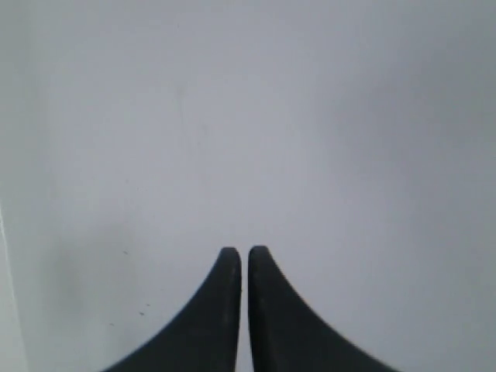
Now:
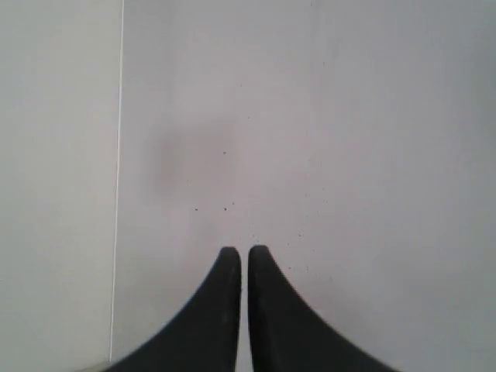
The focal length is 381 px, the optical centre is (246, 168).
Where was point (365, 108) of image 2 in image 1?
[245, 174]
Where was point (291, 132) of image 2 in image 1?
[186, 214]
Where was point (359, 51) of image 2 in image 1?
[226, 127]
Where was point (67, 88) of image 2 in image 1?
out of view
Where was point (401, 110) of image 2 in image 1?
[275, 169]
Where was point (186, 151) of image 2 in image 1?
[85, 262]
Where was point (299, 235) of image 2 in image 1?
hidden
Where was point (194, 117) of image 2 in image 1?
[86, 224]
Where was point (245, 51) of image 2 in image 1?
[123, 148]
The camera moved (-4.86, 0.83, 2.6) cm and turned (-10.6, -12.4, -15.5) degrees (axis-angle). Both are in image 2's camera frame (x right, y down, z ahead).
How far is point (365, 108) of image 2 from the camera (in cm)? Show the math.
Match in image 1: (245, 174)
Lens distortion: small
Corrected for the turn = (245, 174) rotated by (10.6, 12.4, 15.5) degrees = (337, 114)
Shift in x = 337 − 365 = -28 px
Pixels from centre = 337 − 246 = 91 px
Depth = (focal length × move right − pixels from centre × move ahead) / shift = (381 × (-4.86) − 91 × 2.6) / (-28) = (-1851.66 − 236.6) / (-28) = -2088.26 / (-28) = 74.6 cm
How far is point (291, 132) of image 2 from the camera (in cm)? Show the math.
Match in image 1: (186, 214)
Lens distortion: small
Corrected for the turn = (186, 214) rotated by (10.6, 12.4, 15.5) degrees = (268, 137)
Shift in x = 268 − 291 = -23 px
Pixels from centre = 268 − 246 = 22 px
Depth = (focal length × move right − pixels from centre × move ahead) / shift = (381 × (-4.86) − 22 × 2.6) / (-23) = (-1851.66 − 57.2) / (-23) = -1908.86 / (-23) = 83.0 cm
